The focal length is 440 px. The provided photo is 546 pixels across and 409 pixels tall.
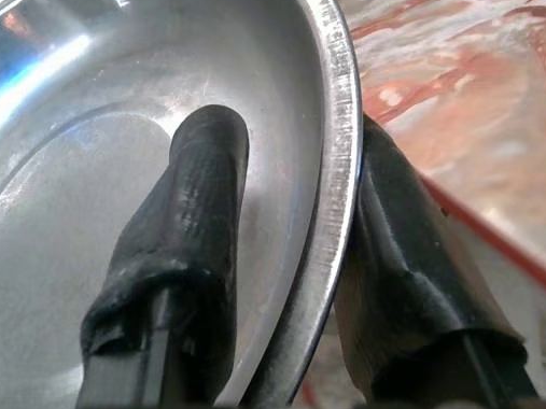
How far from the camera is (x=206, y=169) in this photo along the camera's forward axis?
0.07m

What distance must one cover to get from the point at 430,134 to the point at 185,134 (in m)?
0.17

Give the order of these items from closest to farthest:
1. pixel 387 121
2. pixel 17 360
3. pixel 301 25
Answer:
pixel 301 25 → pixel 17 360 → pixel 387 121

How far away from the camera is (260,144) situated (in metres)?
0.12

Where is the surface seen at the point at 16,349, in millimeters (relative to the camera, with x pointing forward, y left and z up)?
(125, 74, -42)

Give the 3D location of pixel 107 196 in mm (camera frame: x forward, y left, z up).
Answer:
(137, 53, 3)

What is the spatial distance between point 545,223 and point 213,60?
131mm

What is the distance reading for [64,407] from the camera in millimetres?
111

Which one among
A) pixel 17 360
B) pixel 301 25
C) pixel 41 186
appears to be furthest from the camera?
pixel 41 186

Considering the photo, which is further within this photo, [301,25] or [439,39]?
[439,39]

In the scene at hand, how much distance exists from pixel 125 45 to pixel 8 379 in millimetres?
120

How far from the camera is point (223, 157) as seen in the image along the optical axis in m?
0.07

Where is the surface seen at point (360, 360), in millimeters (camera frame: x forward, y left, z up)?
(66, -13, -23)

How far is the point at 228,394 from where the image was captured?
6.7 centimetres

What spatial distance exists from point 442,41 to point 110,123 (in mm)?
213

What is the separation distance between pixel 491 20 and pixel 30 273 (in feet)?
0.89

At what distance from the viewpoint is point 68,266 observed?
0.13m

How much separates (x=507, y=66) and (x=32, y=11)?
0.22 metres

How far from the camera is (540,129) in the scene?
0.609ft

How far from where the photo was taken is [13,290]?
136 mm

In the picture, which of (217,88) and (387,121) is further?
(387,121)

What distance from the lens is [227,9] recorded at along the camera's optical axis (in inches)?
5.08

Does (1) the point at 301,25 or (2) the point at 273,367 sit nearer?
(2) the point at 273,367
